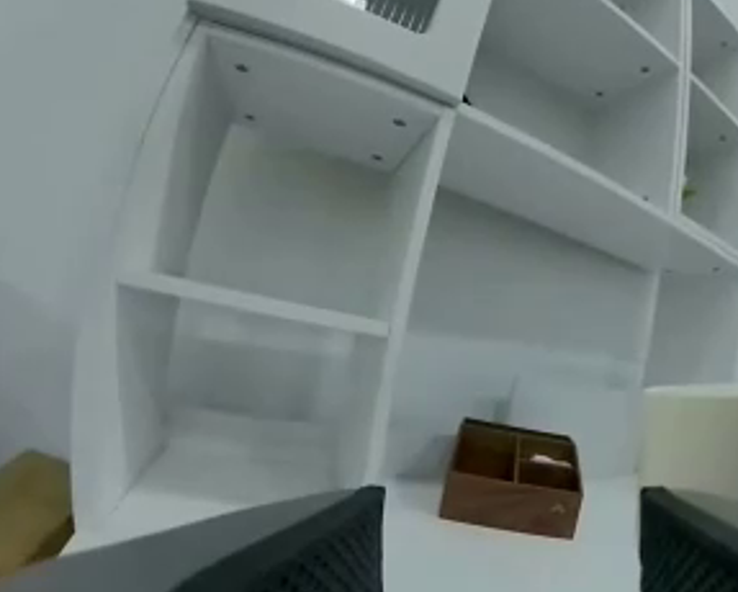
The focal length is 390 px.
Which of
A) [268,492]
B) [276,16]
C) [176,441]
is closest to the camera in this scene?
[276,16]

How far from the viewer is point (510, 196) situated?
610mm

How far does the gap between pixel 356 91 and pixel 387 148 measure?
131mm

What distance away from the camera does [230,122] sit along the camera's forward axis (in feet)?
1.826

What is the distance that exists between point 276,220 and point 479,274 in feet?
1.174

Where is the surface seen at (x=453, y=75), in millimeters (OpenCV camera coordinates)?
(79, -241, 388)

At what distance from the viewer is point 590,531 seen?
1.469ft

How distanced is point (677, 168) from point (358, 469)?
65.6 centimetres

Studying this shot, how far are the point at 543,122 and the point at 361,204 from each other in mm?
406

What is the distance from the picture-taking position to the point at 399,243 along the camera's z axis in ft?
1.429

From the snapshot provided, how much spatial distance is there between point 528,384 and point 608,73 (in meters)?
0.634

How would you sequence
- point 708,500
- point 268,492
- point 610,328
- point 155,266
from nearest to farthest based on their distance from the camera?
point 708,500
point 155,266
point 268,492
point 610,328

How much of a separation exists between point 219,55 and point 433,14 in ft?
0.758

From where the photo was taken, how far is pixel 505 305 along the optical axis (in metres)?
0.701

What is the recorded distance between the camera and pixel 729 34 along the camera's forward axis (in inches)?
22.15

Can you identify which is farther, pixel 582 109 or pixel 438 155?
pixel 582 109

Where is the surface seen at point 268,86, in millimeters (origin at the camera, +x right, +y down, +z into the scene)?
(-126, -236, 439)

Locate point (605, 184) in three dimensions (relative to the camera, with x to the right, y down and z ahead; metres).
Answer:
(0.312, -0.160, 0.450)

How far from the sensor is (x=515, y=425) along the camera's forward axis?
2.134 ft

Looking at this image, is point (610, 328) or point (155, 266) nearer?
point (155, 266)

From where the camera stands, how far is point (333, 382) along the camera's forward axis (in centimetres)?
65.9

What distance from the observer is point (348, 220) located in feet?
2.133

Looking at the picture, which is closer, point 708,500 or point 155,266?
point 708,500
